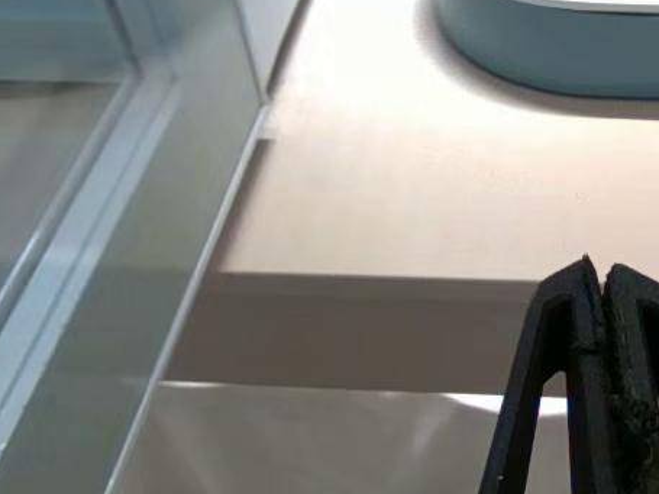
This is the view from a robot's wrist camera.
Q: What's the camera's distance to the spot at pixel 233,135? No need to be exact.
A: 0.47 metres.
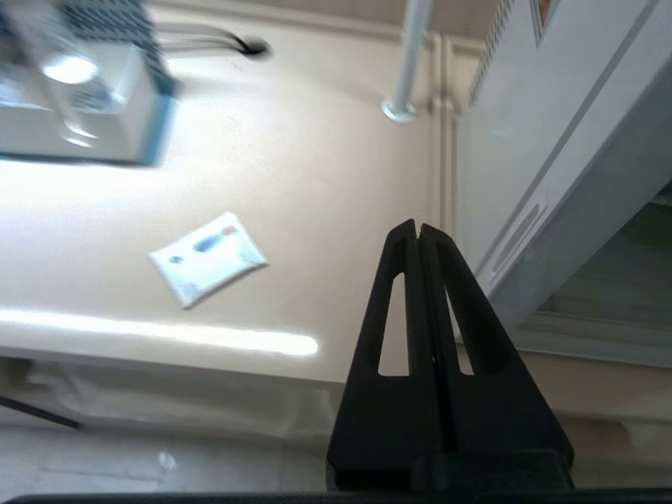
Q: What's the camera's distance to the spot at pixel 338,155? No need to be exact.
A: 0.74 metres.
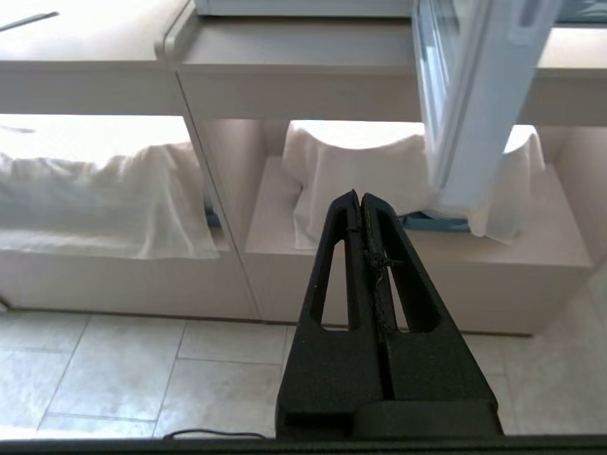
Q: What's the camera's distance to the spot at pixel 2,112? No need to be exact.
A: 0.72 metres.
